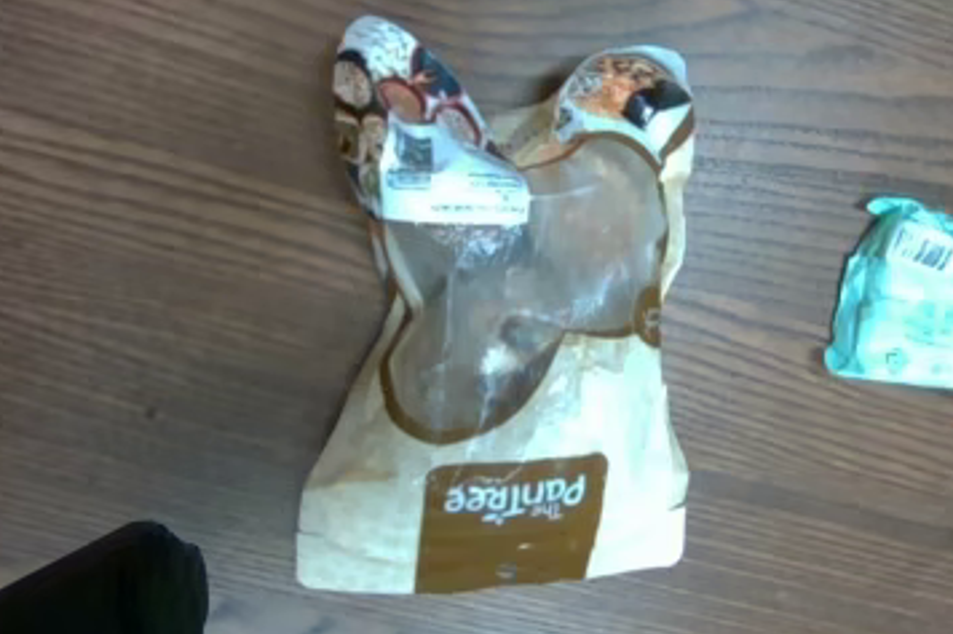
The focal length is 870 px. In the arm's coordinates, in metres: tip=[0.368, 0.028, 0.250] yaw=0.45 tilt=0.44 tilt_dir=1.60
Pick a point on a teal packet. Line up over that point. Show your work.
Teal packet: pixel (943, 282)
Going straight down, the gripper lands at: (485, 331)
Error right in the picture: about 0.185 m
Error up in the picture: about 0.016 m
Picture right, in the arm's axes = (cos(yaw), sin(yaw)) = (cos(0.45), sin(0.45)) = (0.900, 0.435)
Picture up, in the arm's axes = (-sin(yaw), cos(yaw)) = (-0.435, 0.900)
Move = error right * picture right + error up * picture up = 0.185 * (0.900, 0.435) + 0.016 * (-0.435, 0.900) = (0.160, 0.095) m
Goal = tip + move = (0.368, 0.028) + (0.160, 0.095) = (0.528, 0.123) m
Length of the move = sqrt(0.160^2 + 0.095^2) = 0.186 m
Lined up to begin with (within 0.02 m)? 0.186 >= 0.02, so no
